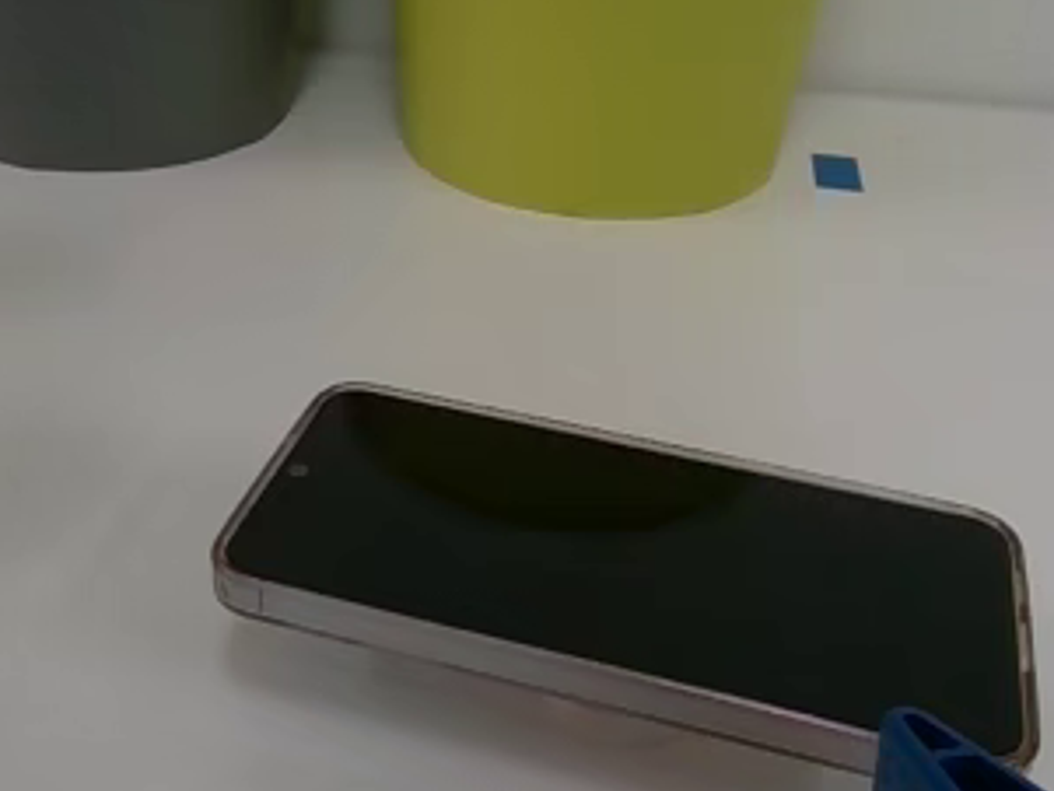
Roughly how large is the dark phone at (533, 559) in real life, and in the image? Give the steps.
Physical span: about 16.3 cm
Endpoints: (242, 498), (1034, 665)
Apparent span = sqrt((1034 - 242)^2 + (665 - 498)^2) = 809 px
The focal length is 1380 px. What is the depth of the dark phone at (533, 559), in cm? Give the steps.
Distance from the camera = focal length * physical span / apparent span = 1380 * 16.3 / 809 = 27.8 cm
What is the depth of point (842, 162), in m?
0.58
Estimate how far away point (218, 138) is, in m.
0.57
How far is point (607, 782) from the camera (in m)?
0.28
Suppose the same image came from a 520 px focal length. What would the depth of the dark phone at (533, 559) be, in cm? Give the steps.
Distance from the camera = focal length * physical span / apparent span = 520 * 16.3 / 809 = 10.5 cm
